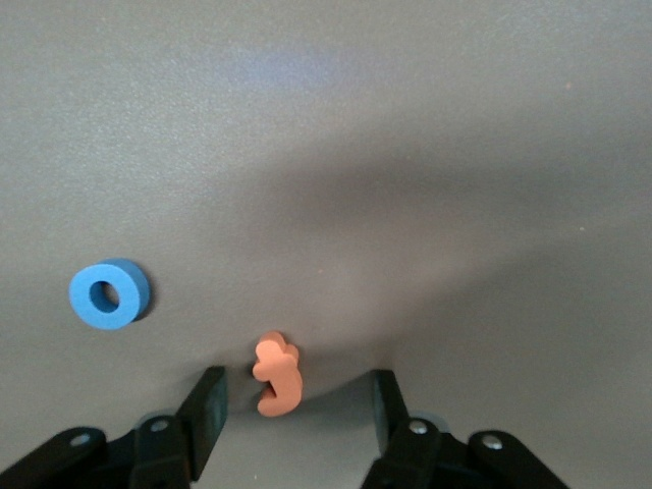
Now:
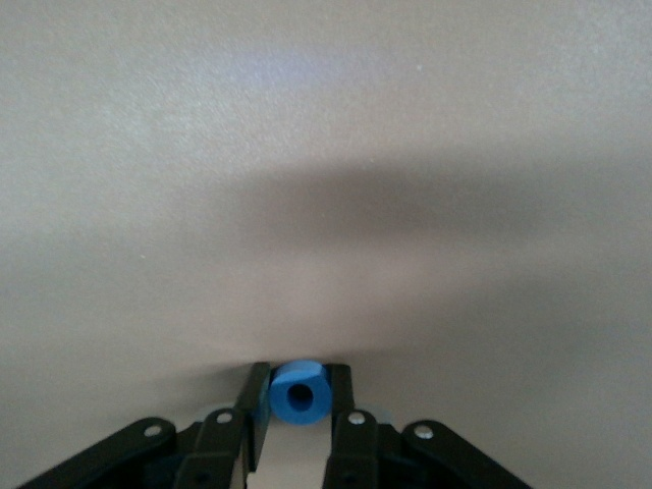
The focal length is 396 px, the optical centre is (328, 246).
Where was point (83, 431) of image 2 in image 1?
out of view
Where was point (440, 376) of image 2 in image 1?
[253, 260]
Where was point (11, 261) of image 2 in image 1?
out of view
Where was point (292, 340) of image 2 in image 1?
[86, 246]
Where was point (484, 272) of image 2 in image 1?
[266, 130]
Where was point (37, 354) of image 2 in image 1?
out of view
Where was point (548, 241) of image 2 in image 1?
[327, 80]
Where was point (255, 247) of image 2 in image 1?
[16, 147]
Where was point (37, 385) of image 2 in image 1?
out of view
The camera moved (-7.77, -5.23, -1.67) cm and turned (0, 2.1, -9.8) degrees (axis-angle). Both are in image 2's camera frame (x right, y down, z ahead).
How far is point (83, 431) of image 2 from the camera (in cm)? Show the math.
Match in image 1: out of view, so can't triangulate
Estimated depth ≈ 16.5 cm
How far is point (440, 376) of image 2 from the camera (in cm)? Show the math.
Match in image 1: (253, 260)
Lens distortion: small
Corrected for the turn = (253, 260) rotated by (0, -2.1, 9.8) degrees = (237, 246)
Shift in x = 237 - 440 = -203 px
Pixels from centre = 237 - 328 = -91 px
Depth = (focal length · move right - pixels from centre · move ahead) / shift = (396 · (-7.77) - (-91) · (-1.67)) / (-203) = (-3076.92 - 151.97) / (-203) = -3228.89 / (-203) = 15.9 cm
